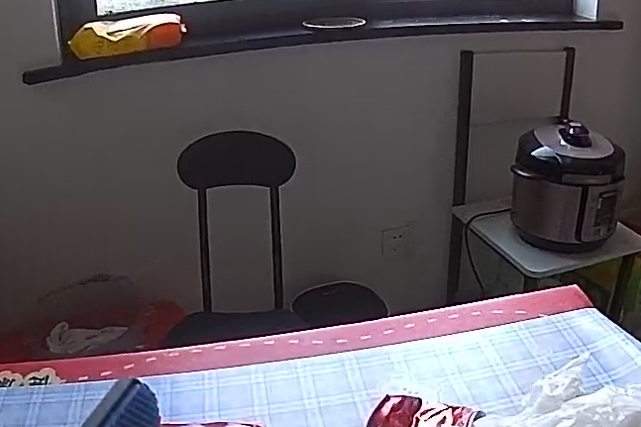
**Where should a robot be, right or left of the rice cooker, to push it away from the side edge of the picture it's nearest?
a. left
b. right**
b.

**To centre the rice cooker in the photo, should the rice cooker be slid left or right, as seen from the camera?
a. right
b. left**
b.

